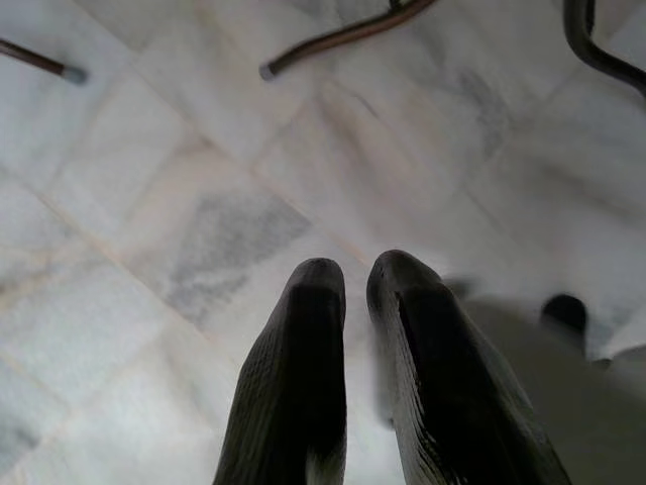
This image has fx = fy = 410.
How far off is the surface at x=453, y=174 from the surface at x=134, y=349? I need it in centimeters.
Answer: 58.6
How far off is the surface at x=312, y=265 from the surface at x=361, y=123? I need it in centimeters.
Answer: 60.5
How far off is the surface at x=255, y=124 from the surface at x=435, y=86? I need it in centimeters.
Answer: 29.9
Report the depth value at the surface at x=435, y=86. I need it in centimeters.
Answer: 66.0
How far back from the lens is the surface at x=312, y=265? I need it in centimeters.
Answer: 9.4
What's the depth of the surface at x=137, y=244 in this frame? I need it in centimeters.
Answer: 66.9
